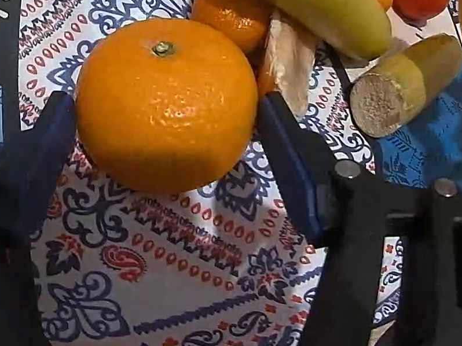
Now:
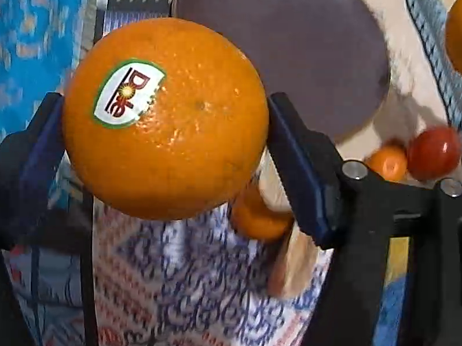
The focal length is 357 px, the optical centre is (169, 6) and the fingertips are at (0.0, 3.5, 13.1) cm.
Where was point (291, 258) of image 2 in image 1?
[278, 57]
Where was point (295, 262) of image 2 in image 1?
[285, 64]
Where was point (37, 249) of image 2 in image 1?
out of view
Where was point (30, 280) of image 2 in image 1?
out of view
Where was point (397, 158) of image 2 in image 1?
out of view
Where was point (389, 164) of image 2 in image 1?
out of view
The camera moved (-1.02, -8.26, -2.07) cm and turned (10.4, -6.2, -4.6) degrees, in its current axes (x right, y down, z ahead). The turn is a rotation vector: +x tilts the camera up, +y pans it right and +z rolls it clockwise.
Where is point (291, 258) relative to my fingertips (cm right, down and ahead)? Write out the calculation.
Match in image 1: (278, 57)
Lens distortion: too large to triangulate
Depth by eye ≈ 14.0 cm
Right of the camera ≈ 6.2 cm
Down from the camera ≈ 12.8 cm
From the fingertips = (right, down, depth) − fingertips = (6.2, 12.8, 14.0) − (0.0, 3.5, 13.1) = (6.2, 9.3, 0.9) cm
Between the fingers? no
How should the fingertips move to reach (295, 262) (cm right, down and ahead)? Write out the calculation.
Match in image 1: (285, 64)
Lens distortion: too large to triangulate
Depth by eye ≈ 14.0 cm
Right of the camera ≈ 6.5 cm
Down from the camera ≈ 13.1 cm
From the fingertips = (right, down, depth) − fingertips = (6.5, 13.1, 14.0) − (0.0, 3.5, 13.1) = (6.5, 9.6, 0.9) cm
Between the fingers? no
